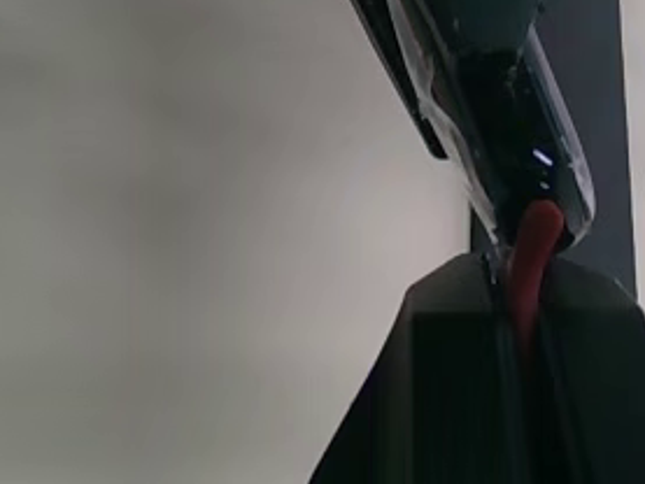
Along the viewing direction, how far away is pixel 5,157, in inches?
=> 6.3 inches
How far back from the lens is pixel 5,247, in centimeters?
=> 15.7 centimeters
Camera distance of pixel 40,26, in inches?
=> 6.5 inches
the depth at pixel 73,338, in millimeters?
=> 160 millimeters
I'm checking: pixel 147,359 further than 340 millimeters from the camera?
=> nope
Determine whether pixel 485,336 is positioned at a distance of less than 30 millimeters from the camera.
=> nope
